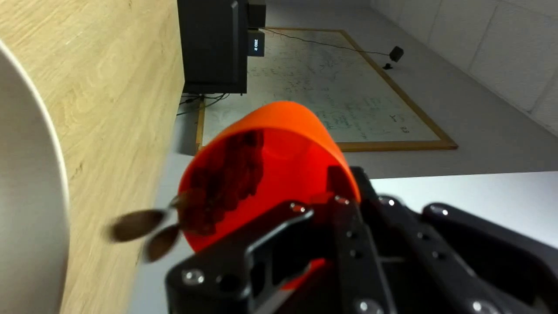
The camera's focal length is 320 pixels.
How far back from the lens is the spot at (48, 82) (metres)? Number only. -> 0.294
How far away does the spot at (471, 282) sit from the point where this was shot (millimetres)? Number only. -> 76
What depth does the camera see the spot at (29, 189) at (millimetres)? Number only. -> 144
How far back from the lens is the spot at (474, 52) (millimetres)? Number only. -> 1851
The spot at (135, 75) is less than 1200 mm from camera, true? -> Yes
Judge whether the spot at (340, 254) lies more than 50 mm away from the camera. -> Yes
